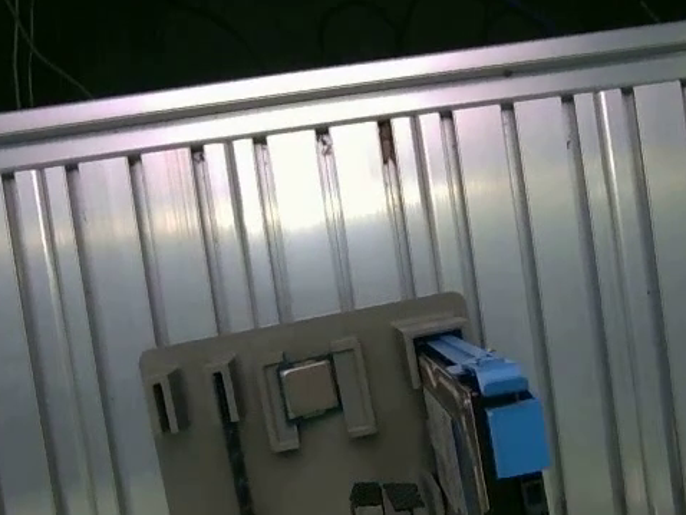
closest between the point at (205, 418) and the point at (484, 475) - The point at (484, 475)
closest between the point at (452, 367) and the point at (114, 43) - The point at (452, 367)
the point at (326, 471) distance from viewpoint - 0.350m
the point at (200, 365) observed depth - 0.351m
